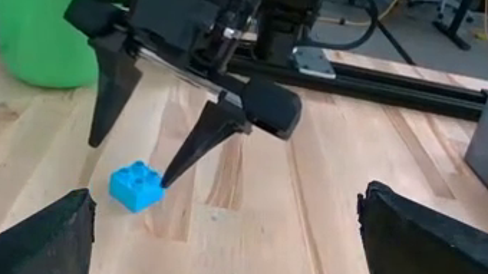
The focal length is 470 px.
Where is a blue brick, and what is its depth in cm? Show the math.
Position in the image: (134, 187)
Edges: (126, 168), (146, 207)
Size in the image = √((146 − 126)² + (207 − 168)²) = 44 px
True size ≈ 3.4 cm
Distance from the camera = focal length × true size ÷ size in the image = 470 × 3.4 ÷ 44 = 36.3 cm
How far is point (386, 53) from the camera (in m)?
3.331
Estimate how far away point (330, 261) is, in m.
0.356
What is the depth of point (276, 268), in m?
0.340
